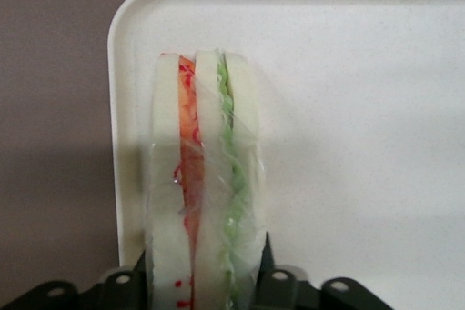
Operator here: in the gripper camera, should I jog up or down to aim at the sandwich at (205, 200)?
Up.
how far is the sandwich at (205, 200) off the gripper centerline, left or right?
Left: 7 millimetres.
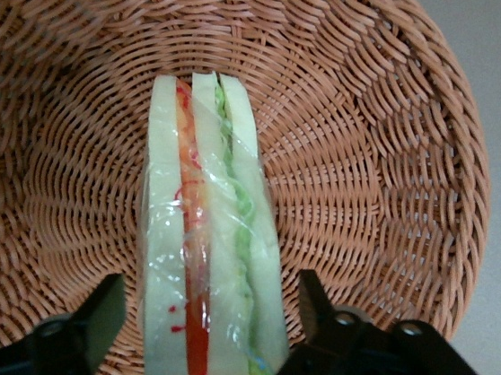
Operator here: in the gripper camera, should I jog up or down to aim at the basket at (373, 142)?
Up.
how far is the basket at (373, 142) off the gripper centerline, left or right?
Right: 79 millimetres.
